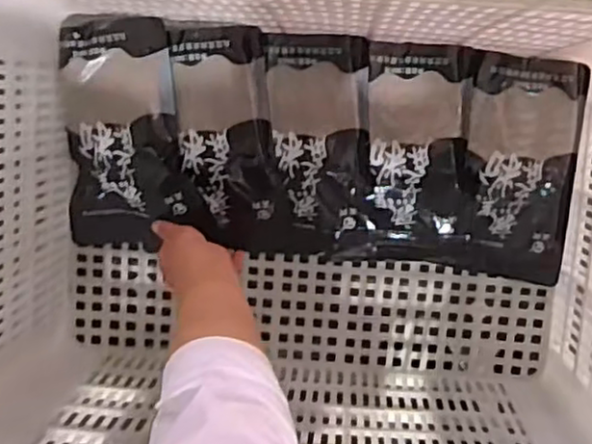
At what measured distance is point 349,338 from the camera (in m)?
0.81

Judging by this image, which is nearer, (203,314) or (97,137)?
(203,314)

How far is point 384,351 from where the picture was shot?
0.81 m

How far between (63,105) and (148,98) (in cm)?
10.0

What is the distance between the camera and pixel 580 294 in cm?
72.1

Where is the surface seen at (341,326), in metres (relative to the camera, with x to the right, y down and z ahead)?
(0.055, 0.122, 0.813)

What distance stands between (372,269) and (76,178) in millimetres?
354

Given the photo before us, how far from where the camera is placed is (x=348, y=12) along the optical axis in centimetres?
68.5

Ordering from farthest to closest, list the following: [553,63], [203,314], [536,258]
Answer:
[536,258]
[553,63]
[203,314]

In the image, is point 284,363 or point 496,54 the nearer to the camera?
point 496,54

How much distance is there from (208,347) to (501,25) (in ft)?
1.43

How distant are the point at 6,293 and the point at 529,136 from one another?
546 mm

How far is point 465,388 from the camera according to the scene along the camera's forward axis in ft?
2.58

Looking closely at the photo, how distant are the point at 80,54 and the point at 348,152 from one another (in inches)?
11.66

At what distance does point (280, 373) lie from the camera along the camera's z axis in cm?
80.9

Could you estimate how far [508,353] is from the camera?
0.81m

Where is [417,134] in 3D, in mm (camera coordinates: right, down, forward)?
(130, -94, 716)

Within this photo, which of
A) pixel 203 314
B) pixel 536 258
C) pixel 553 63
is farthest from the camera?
pixel 536 258

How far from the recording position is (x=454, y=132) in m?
0.72

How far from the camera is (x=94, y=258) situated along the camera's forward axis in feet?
2.68

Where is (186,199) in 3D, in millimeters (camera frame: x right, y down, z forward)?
(-118, -25, 759)

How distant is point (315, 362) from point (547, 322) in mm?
278

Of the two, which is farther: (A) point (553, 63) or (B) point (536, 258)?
(B) point (536, 258)
